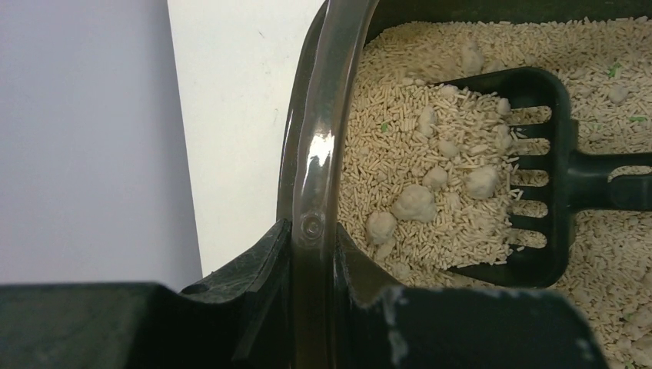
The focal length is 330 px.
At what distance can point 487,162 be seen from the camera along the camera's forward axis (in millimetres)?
177

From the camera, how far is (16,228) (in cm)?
37.1

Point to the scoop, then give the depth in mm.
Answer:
(565, 181), 147 mm

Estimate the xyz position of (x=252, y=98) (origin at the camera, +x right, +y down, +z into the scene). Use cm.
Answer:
(-9.8, -12.4, 45.7)

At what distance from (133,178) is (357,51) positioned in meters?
0.493

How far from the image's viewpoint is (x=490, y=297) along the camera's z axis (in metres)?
0.033

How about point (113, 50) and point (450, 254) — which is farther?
point (113, 50)

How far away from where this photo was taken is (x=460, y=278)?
184 mm

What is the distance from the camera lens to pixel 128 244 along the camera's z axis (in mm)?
465

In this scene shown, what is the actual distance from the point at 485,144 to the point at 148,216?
0.480 m

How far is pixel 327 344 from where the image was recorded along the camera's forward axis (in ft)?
0.339

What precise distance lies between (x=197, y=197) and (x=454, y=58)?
43.1 cm

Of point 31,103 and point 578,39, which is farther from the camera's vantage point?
point 31,103

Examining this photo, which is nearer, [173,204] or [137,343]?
[137,343]

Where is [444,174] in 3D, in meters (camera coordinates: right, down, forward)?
(0.067, -0.008, 0.184)

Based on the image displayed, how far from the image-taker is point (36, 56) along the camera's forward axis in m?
0.432

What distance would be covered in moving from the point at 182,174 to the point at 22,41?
0.847 feet

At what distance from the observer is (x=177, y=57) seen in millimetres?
568
